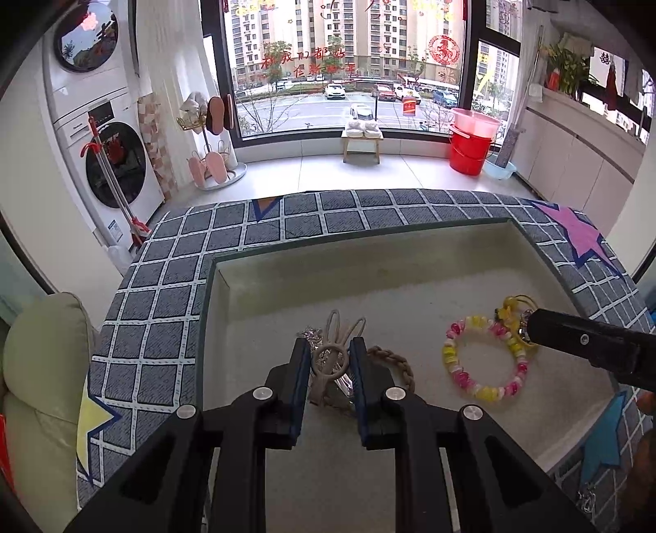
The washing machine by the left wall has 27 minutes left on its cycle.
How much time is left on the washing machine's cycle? The washing machine has 27 minutes left on its cycle.
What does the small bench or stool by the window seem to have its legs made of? Wood
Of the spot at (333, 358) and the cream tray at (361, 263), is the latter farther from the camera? yes
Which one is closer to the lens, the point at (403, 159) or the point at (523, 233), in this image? the point at (523, 233)
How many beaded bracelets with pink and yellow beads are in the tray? There is one pink and yellow beaded bracelet.
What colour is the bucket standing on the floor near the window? Red
